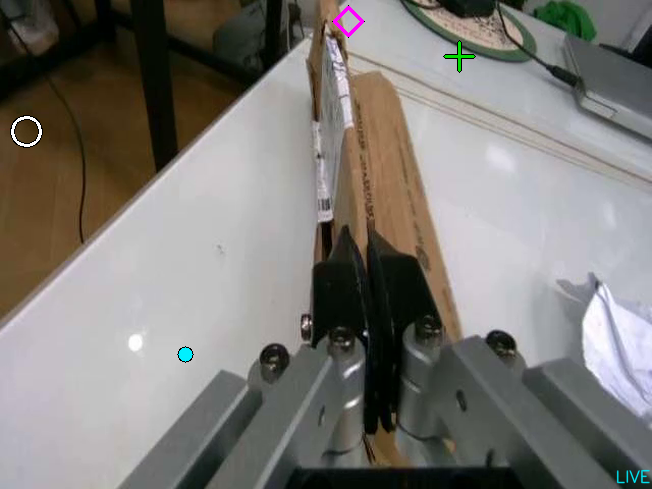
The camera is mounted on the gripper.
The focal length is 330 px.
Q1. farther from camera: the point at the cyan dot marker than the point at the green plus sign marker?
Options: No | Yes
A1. No

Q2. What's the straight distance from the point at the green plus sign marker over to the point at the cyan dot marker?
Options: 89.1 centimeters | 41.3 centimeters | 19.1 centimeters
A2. 41.3 centimeters

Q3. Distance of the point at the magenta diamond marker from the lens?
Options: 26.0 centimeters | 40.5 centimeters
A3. 40.5 centimeters

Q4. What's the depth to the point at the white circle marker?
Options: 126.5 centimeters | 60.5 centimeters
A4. 126.5 centimeters

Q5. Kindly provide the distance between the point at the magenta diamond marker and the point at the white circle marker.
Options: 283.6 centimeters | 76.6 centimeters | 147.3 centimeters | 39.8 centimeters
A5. 147.3 centimeters

